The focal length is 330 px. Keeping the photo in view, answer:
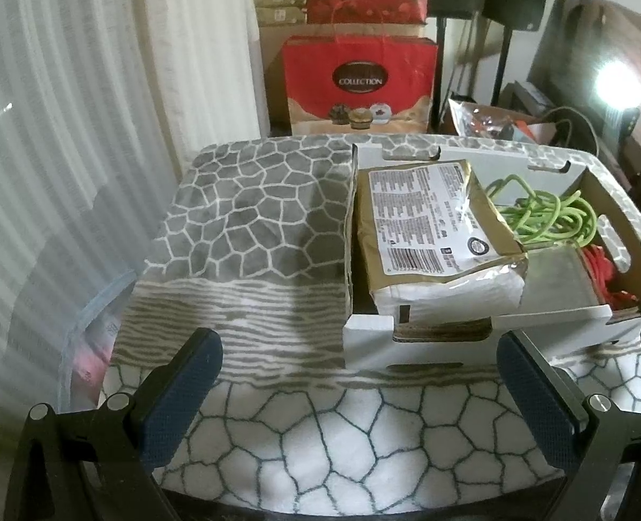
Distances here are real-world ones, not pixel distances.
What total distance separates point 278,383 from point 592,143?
2.641 feet

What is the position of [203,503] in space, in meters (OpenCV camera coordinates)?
(-0.079, 0.155, 0.160)

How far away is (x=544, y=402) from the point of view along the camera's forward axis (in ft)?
0.22

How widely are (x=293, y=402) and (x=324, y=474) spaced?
5.3cm

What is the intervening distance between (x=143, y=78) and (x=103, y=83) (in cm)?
6.1

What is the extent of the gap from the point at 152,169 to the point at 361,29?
1.746 ft

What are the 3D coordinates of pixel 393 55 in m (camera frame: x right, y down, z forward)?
(0.142, -0.422, 0.574)

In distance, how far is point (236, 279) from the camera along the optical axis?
0.905 feet

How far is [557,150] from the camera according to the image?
37.8 centimetres

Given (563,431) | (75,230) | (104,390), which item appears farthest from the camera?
(75,230)

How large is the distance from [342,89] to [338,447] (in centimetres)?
67.2

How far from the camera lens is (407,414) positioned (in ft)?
0.62

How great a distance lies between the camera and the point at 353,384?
0.684 ft

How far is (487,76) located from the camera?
944mm

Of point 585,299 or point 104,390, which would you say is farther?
point 104,390

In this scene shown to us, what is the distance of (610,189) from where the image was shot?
320 millimetres

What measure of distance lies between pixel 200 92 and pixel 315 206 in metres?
0.29

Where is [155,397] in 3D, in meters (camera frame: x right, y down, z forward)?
(-0.043, 0.035, 0.072)

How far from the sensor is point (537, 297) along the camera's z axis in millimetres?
204

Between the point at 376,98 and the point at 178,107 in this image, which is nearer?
the point at 178,107

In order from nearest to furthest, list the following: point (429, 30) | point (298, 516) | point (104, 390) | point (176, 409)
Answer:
1. point (176, 409)
2. point (298, 516)
3. point (104, 390)
4. point (429, 30)

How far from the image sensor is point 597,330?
0.16 m
